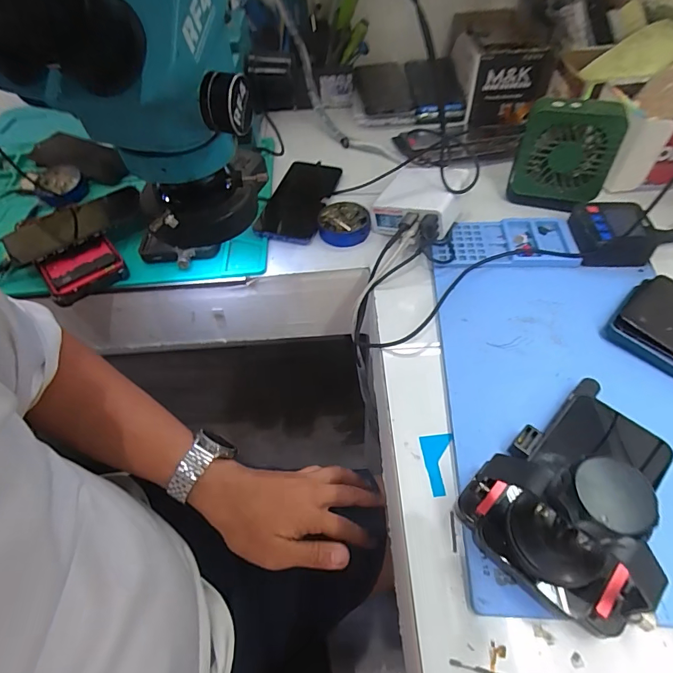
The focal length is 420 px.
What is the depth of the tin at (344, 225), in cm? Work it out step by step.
Opposite edges: (318, 225), (370, 225)
Real size ≈ 6.3 cm
Apparent size = 370 - 318 = 52 px
Distance = focal length × real size / apparent size = 420 × 6.3 / 52 = 50.9 cm
